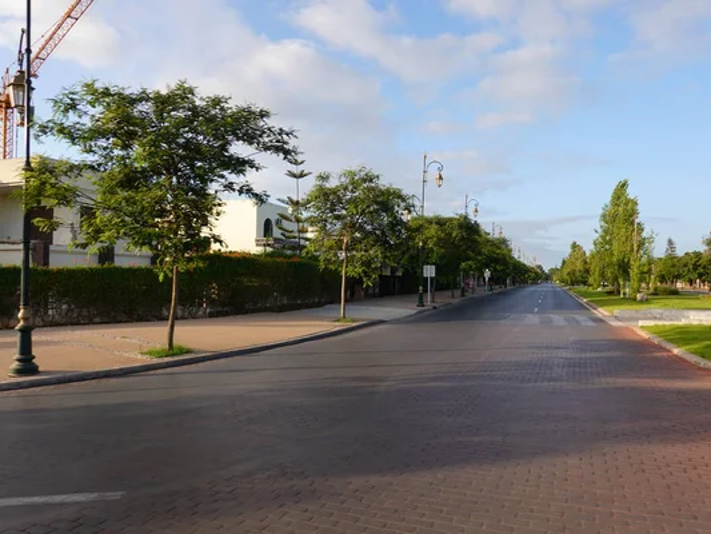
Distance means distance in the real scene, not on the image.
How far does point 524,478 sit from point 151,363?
860 centimetres

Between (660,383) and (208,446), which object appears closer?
(208,446)

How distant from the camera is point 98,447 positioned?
6.02 meters

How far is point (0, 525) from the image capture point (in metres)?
4.10

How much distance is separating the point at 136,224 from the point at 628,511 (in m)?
10.2

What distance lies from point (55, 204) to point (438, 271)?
39229mm

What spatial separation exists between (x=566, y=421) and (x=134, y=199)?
893cm

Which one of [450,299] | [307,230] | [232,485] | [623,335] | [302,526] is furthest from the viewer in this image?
[450,299]

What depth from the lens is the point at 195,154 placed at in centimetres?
1233

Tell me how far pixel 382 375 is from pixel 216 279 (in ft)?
49.0

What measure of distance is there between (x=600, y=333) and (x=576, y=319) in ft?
22.3

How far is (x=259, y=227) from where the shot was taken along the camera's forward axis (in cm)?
5481

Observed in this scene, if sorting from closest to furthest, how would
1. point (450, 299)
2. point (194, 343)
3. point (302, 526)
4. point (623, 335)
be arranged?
point (302, 526), point (194, 343), point (623, 335), point (450, 299)

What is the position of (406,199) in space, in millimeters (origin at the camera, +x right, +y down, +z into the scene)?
(2070, -2761, 24126)

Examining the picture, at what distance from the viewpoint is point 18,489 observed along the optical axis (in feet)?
15.7

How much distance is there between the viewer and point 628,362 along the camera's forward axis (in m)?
13.3

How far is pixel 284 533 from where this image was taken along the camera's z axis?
4043 mm

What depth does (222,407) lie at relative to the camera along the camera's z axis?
315 inches

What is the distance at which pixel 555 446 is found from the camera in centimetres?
635

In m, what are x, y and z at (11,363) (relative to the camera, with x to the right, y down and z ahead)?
(-6.69, 1.88, 11.24)

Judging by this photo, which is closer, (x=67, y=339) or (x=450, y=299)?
(x=67, y=339)

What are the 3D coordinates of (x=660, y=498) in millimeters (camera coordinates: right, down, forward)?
(2506, 1900, 4888)

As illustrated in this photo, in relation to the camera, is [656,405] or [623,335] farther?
[623,335]
